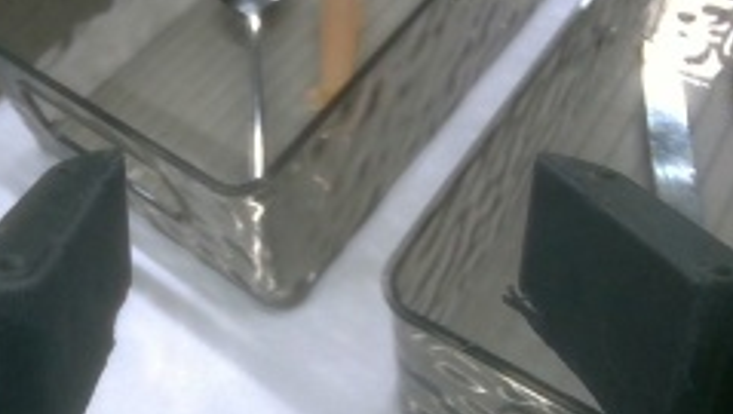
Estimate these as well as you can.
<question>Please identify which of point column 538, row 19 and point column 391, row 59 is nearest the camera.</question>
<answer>point column 391, row 59</answer>
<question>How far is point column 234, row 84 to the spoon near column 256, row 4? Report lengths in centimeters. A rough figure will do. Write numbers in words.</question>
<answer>four centimetres</answer>
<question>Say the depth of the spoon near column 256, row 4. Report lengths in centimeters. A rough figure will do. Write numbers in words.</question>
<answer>thirty-one centimetres</answer>
